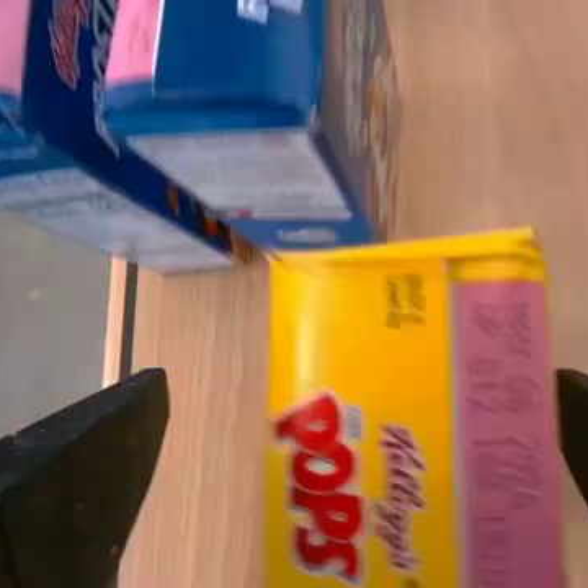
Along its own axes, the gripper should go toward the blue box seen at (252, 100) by 2 cm to the left and 6 cm up.
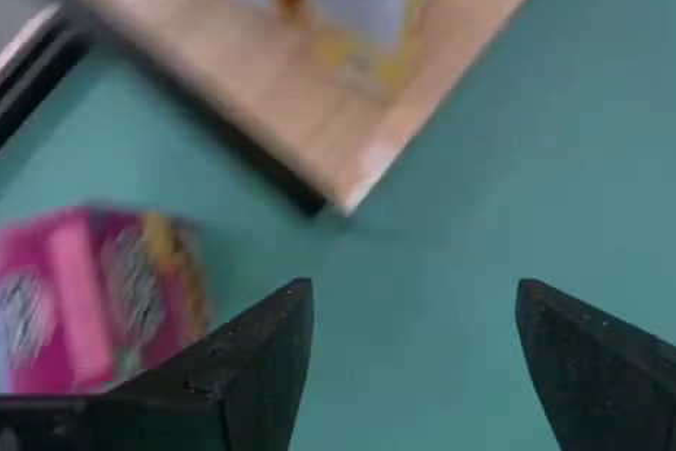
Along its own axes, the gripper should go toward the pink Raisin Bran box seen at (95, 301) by 11 cm to the left and 3 cm down.
